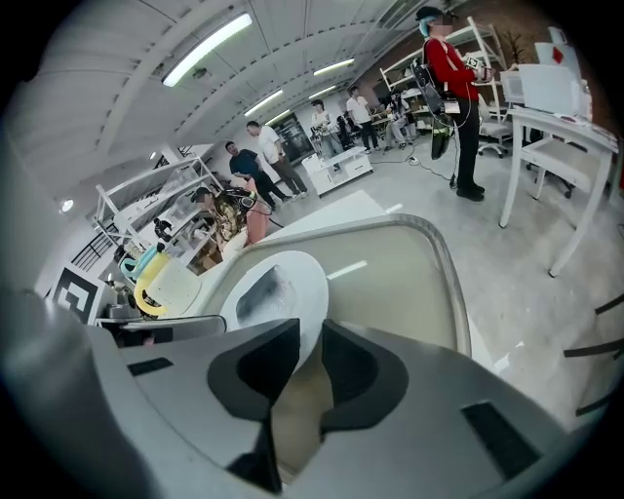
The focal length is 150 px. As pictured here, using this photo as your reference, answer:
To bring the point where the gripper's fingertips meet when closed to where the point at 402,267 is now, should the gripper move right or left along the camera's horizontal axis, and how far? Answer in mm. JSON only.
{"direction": "right", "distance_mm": 96}

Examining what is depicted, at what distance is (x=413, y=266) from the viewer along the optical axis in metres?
0.126

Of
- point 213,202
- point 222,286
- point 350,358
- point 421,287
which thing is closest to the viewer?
point 350,358

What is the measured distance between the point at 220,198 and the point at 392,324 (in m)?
1.854

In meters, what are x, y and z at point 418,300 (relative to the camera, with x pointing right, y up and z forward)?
(0.091, -0.047, 0.105)

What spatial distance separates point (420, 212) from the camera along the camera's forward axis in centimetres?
106.5

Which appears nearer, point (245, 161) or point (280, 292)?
point (280, 292)

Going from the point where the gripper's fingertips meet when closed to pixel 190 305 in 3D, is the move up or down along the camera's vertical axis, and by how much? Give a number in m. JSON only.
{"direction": "down", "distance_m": 0.103}

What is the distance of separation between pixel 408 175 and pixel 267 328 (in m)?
2.126

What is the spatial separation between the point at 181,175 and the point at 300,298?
2.882 meters

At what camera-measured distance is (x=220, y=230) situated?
5.062 feet

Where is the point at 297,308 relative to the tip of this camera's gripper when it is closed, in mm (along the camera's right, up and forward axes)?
(-6, -6, 25)

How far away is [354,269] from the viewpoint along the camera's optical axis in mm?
158

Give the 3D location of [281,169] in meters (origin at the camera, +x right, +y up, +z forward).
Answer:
(-0.557, 1.411, 2.495)

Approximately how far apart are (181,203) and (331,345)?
2654 mm

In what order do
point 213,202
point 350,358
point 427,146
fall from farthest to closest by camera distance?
point 427,146
point 213,202
point 350,358

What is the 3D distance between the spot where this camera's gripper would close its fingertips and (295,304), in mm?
30

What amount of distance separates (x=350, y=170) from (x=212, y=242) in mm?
2391

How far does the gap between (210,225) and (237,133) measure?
388.6 centimetres

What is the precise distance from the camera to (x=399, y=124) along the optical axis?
2.225m

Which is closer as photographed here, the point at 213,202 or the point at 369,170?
the point at 213,202

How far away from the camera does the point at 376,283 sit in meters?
0.135

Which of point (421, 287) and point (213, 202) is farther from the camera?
point (213, 202)

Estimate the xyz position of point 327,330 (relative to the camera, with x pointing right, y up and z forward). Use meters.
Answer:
(0.011, -0.059, 0.094)

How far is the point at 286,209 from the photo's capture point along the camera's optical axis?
2.787 m

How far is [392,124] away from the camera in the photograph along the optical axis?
7.364ft

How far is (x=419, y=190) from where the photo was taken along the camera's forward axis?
1.257m
